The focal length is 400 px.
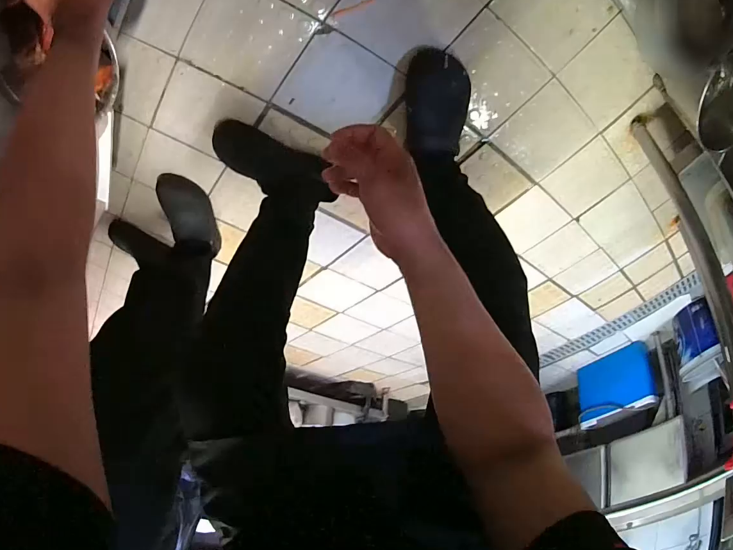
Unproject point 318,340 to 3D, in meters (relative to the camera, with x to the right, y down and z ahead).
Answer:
(-0.190, 0.269, 1.610)

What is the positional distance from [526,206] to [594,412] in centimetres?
144.8

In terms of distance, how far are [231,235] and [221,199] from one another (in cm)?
13.3

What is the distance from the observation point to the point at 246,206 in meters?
0.957

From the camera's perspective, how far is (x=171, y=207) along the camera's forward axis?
90.9 centimetres

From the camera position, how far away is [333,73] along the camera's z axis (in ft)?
2.139

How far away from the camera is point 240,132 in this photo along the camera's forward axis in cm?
74.7

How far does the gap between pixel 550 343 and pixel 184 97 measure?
5.449 feet

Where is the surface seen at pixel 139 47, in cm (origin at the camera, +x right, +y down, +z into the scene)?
(-41.7, -42.9, 56.5)

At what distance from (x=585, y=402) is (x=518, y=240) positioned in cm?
128.3

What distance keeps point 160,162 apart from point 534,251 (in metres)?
1.044

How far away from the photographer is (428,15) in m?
0.556

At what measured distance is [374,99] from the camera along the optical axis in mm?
702

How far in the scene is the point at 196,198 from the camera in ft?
3.017

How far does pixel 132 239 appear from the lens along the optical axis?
1.000 meters

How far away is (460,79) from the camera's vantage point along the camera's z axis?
0.645 meters

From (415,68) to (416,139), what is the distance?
0.134 m

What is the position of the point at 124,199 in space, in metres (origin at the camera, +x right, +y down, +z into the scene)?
(-0.668, -0.196, 0.936)
